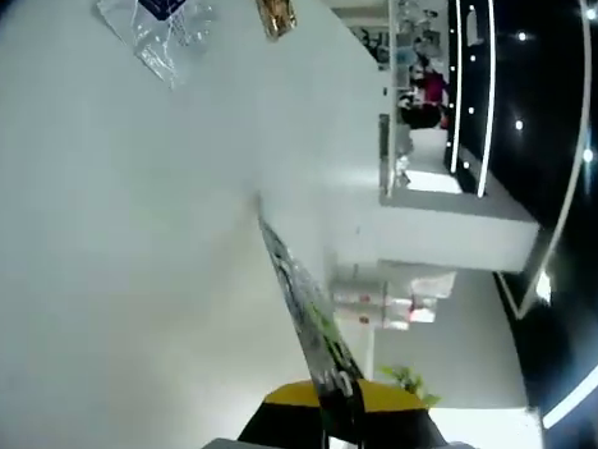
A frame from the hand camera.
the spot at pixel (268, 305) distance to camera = 202 mm.
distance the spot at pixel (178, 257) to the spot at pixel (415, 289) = 354 mm.
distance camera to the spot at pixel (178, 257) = 116 mm.
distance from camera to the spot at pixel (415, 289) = 371 mm.
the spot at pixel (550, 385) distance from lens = 1518 mm.
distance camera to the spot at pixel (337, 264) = 424 mm.
